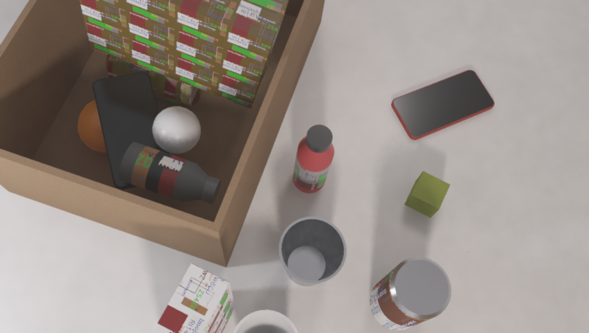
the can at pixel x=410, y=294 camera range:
589 mm.
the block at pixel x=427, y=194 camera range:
722 mm.
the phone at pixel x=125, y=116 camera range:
692 mm.
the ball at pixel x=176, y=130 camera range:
647 mm.
